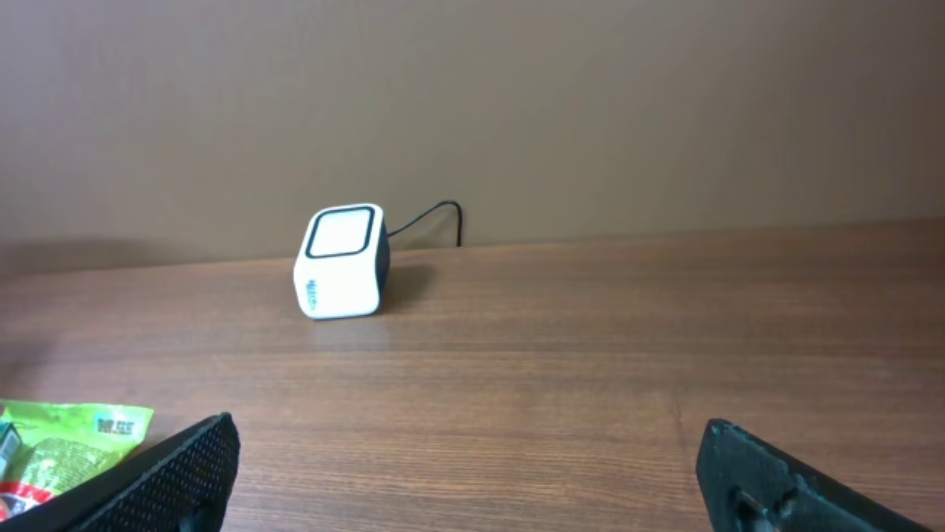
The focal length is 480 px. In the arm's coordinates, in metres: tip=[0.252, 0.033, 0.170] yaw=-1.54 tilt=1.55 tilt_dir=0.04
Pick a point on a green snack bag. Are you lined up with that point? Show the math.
Green snack bag: pixel (80, 436)
Going straight down, the gripper lands: below the image
Gap right in the image ~ -0.322 m
Gap up in the image ~ 0.196 m
Image right, in the arm's axes = (cos(yaw), sin(yaw)) = (cos(-1.54), sin(-1.54)) = (0.031, -1.000)
Image up, in the arm's axes = (-sin(yaw), cos(yaw)) = (1.000, 0.031)
Move = gap right * image right + gap up * image up = -0.322 * (0.031, -1.000) + 0.196 * (1.000, 0.031) = (0.186, 0.328) m
Target = tip + move = (0.252, 0.033) + (0.186, 0.328) = (0.438, 0.361) m
Length of the move = sqrt(0.186**2 + 0.328**2) = 0.377 m
Lined up (within 0.02 m)? 0.377 >= 0.02, so no
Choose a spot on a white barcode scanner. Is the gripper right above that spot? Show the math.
White barcode scanner: pixel (343, 263)
Going straight down, the gripper lands: below the image
Gap right in the image ~ -0.149 m
Gap up in the image ~ 0.376 m
Image right, in the arm's axes = (cos(yaw), sin(yaw)) = (cos(-1.54), sin(-1.54)) = (0.031, -1.000)
Image up, in the arm's axes = (-sin(yaw), cos(yaw)) = (1.000, 0.031)
Move = gap right * image right + gap up * image up = -0.149 * (0.031, -1.000) + 0.376 * (1.000, 0.031) = (0.371, 0.161) m
Target = tip + move = (0.252, 0.033) + (0.371, 0.161) = (0.623, 0.194) m
Length of the move = sqrt(0.371**2 + 0.161**2) = 0.404 m
Lined up (within 0.02 m)? 0.404 >= 0.02, so no
